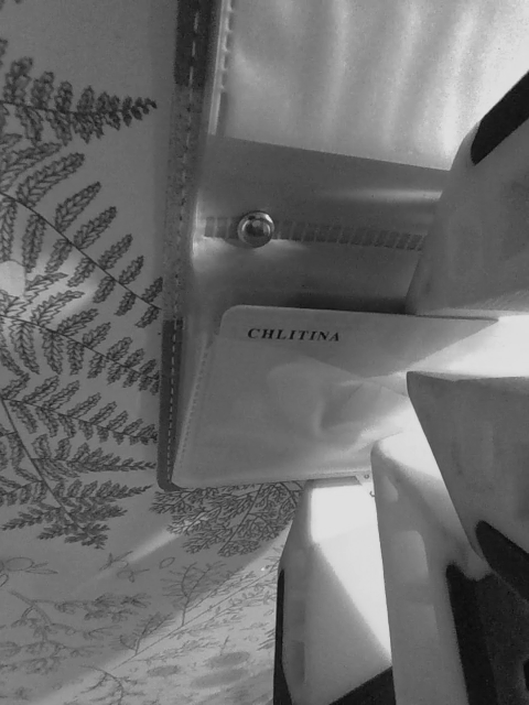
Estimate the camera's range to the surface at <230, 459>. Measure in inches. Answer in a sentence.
The depth is 4.7 inches.
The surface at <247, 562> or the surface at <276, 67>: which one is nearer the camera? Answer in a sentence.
The surface at <276, 67> sits closer.
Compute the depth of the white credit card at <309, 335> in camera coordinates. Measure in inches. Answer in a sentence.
I'd say 3.5 inches.
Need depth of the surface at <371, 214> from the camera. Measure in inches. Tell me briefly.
Looks like 3.1 inches.
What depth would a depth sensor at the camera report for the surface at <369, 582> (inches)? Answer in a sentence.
The camera is 5.0 inches from the surface at <369, 582>.
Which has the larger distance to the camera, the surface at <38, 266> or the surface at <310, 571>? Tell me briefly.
The surface at <310, 571>.
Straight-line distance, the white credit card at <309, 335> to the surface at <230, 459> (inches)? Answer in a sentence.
It comes to 1.9 inches.
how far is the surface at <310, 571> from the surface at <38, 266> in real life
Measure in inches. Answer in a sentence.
They're about 4.2 inches apart.
